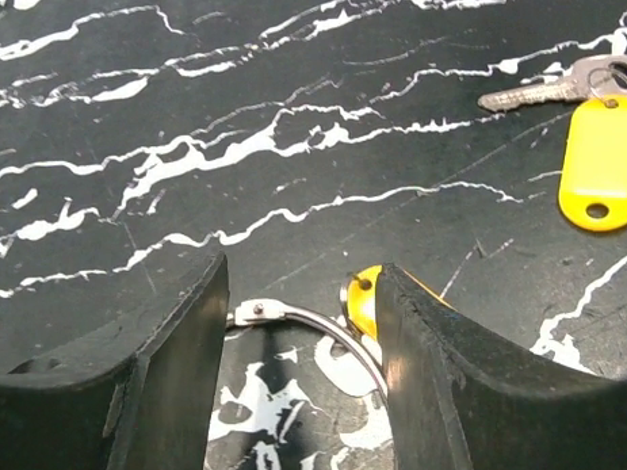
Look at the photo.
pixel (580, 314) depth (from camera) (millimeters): 146
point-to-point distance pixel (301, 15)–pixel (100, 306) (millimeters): 152
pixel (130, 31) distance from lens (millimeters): 262
